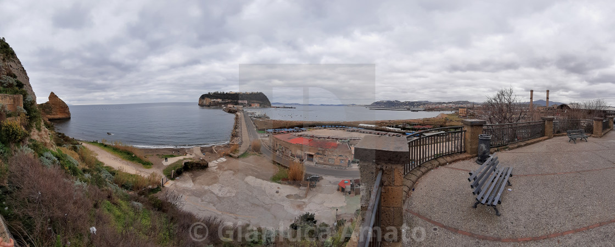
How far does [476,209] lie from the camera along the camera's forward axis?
4258 millimetres

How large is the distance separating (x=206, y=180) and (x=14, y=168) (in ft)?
43.8

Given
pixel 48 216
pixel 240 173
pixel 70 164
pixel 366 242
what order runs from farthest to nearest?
pixel 240 173 → pixel 70 164 → pixel 48 216 → pixel 366 242

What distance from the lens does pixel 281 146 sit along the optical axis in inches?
1262

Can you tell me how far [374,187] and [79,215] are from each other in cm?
908

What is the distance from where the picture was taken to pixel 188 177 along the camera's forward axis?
71.2 feet

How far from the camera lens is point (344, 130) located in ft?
170

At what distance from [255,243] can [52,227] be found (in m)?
6.58

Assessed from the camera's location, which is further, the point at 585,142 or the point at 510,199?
the point at 585,142

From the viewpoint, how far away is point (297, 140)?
31.4 meters

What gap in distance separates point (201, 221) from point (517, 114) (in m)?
25.8

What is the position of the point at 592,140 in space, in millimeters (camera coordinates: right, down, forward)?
(13943, 832, 11547)

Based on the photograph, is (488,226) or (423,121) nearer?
(488,226)

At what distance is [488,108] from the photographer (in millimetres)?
19469

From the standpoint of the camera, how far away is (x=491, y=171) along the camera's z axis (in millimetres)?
5207

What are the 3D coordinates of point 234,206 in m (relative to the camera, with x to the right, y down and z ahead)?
(-4.80, 5.47, 15.58)

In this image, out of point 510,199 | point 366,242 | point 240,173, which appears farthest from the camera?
point 240,173

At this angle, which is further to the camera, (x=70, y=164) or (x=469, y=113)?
(x=469, y=113)

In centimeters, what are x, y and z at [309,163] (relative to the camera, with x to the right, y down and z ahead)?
(29, 465, 2781)

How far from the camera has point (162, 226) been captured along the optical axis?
9.61 metres

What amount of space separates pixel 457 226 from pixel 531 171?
14.5 feet

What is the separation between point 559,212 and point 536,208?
0.93 ft

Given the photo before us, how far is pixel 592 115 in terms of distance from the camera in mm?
26516
